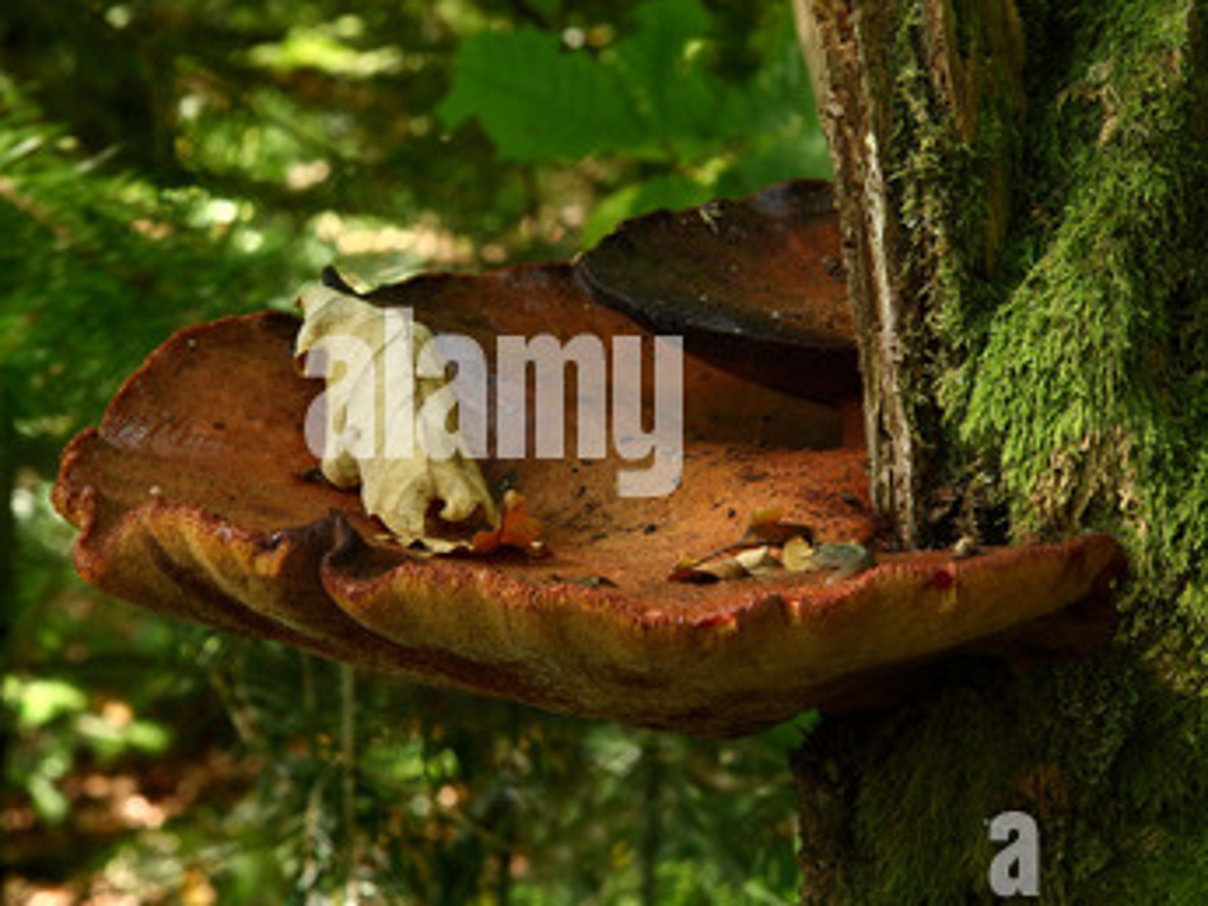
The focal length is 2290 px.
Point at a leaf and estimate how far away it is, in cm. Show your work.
Pixel: (390, 414)
Edge pixels: (327, 288), (446, 519)
Size in the image = √((446 − 327)² + (519 − 288)²) = 260 px
Real size ≈ 6.5 cm
Depth = focal length × real size ÷ size in the image = 2290 × 6.5 ÷ 260 = 57.2 cm
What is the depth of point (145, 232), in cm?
77.5
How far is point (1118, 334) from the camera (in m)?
0.53
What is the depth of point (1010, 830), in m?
0.54
